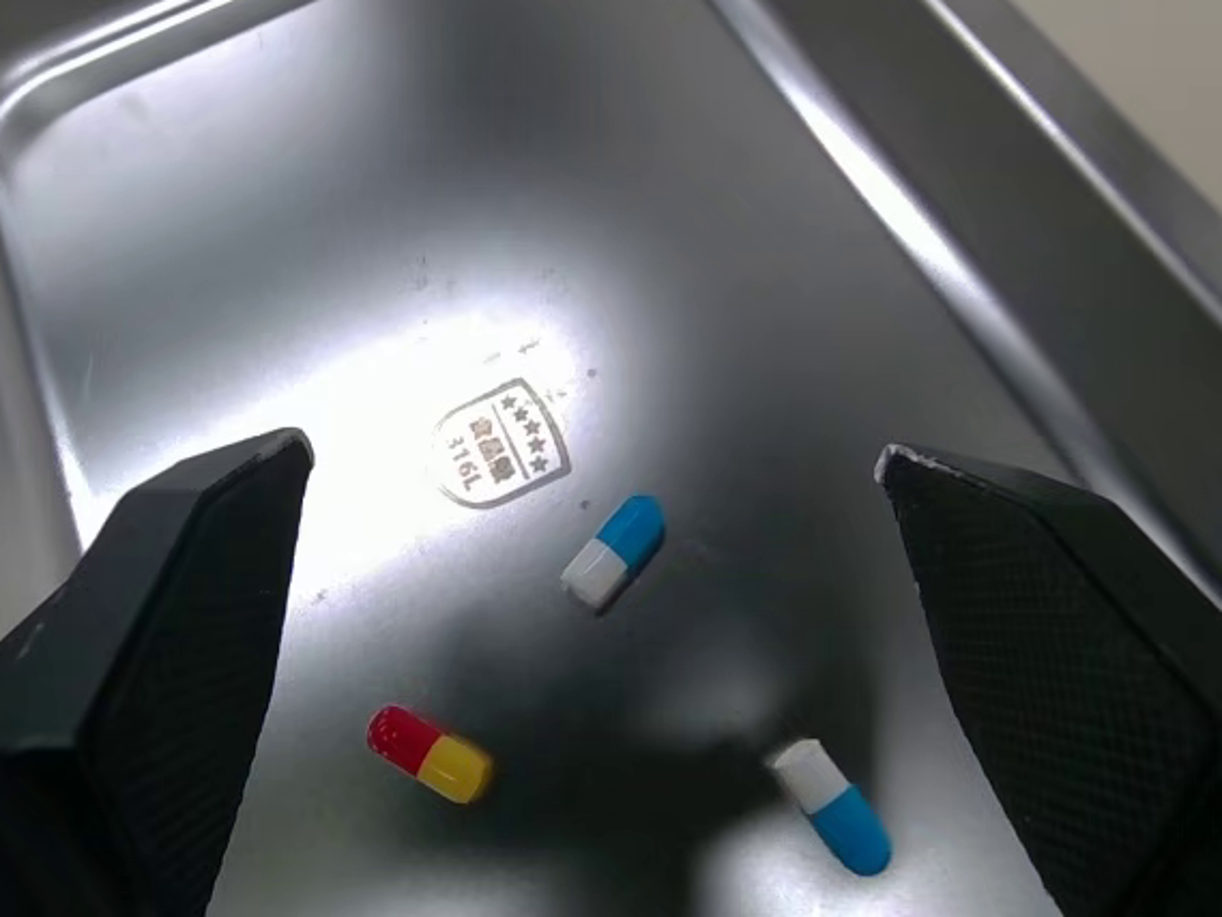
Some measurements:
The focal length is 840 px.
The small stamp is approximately two centimetres in width.
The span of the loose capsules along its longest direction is two centimetres.
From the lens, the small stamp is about fifteen centimetres away.
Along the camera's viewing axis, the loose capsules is fourteen centimetres out.
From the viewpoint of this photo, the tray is seventeen centimetres away.
